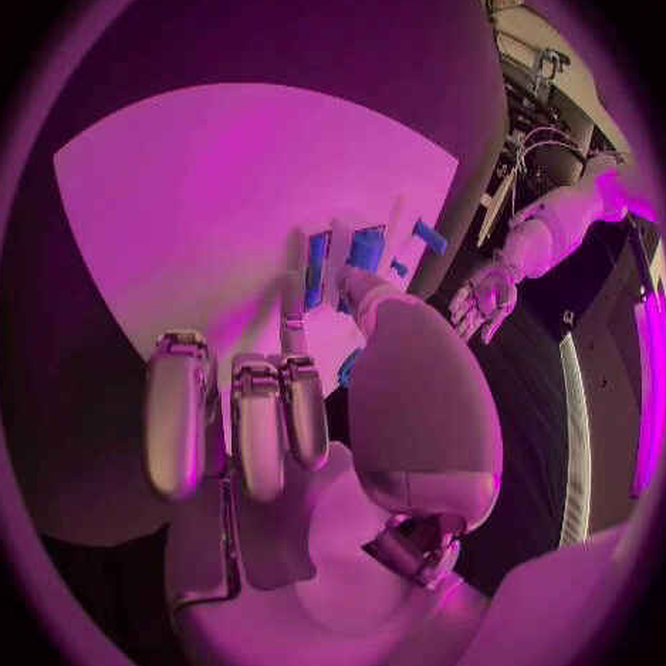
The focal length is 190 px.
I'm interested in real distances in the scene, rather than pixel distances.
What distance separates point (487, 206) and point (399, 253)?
4.682ft

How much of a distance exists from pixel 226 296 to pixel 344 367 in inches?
10.50

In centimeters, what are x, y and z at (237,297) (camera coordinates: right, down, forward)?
(-6.4, -1.9, 11.8)

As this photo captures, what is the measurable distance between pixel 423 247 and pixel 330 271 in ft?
0.82

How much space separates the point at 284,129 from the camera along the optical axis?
0.08 m

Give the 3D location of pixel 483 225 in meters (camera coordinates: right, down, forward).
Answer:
(1.206, -0.689, 1.171)

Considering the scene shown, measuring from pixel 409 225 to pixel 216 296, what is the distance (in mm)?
231

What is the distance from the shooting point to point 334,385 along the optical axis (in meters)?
0.40

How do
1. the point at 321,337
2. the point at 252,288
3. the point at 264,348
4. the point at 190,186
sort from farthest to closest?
the point at 321,337 → the point at 264,348 → the point at 252,288 → the point at 190,186

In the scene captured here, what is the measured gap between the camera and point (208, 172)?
65 mm

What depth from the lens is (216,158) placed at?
6.4 cm

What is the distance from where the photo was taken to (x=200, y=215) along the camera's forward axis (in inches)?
2.91

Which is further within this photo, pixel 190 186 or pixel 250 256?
pixel 250 256

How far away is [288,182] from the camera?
97 millimetres

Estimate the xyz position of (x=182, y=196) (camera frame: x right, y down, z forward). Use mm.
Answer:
(-68, -50, 63)

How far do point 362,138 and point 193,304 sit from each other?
0.14m

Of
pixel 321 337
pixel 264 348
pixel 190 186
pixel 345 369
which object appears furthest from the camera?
pixel 345 369

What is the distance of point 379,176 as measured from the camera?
0.14 metres

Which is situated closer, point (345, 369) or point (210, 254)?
point (210, 254)

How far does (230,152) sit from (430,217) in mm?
295

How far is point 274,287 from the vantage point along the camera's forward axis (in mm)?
138

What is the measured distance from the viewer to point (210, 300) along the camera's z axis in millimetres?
104

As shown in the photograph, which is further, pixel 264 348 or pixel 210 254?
pixel 264 348
